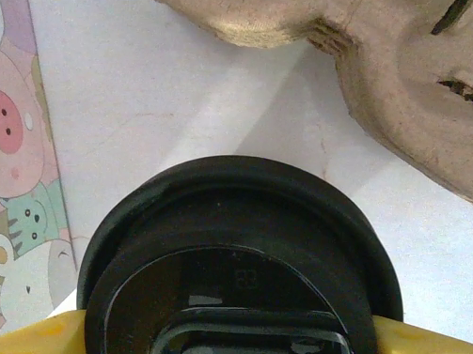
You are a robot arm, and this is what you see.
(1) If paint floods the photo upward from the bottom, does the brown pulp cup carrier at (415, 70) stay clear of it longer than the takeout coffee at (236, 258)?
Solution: yes
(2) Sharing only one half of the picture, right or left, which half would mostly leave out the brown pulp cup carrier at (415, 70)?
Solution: left
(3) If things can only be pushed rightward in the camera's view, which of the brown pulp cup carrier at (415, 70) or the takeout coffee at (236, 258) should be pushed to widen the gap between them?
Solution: the brown pulp cup carrier
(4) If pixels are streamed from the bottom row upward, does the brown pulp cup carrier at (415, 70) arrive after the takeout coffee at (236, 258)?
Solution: yes
